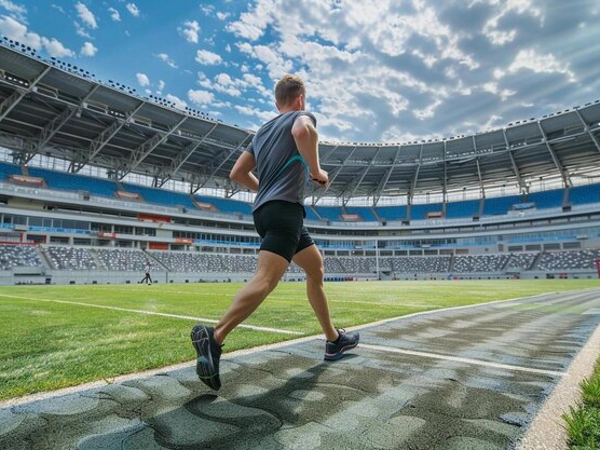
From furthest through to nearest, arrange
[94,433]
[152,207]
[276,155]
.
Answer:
[152,207] → [276,155] → [94,433]

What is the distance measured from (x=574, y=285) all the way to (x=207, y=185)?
5053 centimetres

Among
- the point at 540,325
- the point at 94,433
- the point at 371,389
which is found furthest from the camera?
the point at 540,325

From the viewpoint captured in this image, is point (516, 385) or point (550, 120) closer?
point (516, 385)

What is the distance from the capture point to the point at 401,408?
1.72 m

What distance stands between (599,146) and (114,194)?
6547 centimetres

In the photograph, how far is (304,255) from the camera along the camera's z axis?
2.77 meters

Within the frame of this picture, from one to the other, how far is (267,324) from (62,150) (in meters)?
51.8

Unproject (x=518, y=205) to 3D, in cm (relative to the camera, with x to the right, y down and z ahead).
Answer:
(3688, -330, 6095)

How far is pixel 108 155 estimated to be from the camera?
157 ft

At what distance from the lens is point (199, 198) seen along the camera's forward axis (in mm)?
58813

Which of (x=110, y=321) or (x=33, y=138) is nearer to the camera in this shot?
(x=110, y=321)

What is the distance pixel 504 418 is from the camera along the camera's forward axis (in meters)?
1.62

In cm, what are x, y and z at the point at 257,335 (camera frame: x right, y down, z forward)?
(-45, 114, 364)

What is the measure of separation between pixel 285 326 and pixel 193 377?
89.5 inches

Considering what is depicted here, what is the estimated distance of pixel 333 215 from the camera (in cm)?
7109

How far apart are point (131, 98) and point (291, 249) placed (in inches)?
1623

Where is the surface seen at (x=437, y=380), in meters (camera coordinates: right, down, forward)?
(0.83, 0.94, 2.17)

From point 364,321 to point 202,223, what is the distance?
2112 inches

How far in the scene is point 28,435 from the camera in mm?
1368

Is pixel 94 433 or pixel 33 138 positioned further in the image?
pixel 33 138

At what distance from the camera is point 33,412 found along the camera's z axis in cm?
159

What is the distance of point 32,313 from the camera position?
6.11 meters
